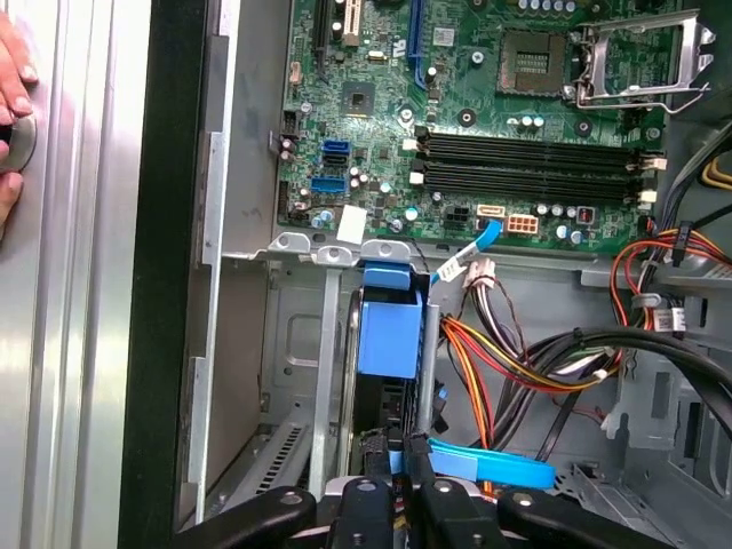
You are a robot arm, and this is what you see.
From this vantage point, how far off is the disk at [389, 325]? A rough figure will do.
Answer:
Roughly 6 inches from the viewpoint.
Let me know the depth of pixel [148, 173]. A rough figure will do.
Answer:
It's roughly 6 inches from the lens.
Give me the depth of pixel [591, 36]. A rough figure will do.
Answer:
Close to 11 inches.
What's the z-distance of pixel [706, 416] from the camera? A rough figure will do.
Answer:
Somewhere near 11 inches.
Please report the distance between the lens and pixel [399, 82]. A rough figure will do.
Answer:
About 12 inches from the camera.
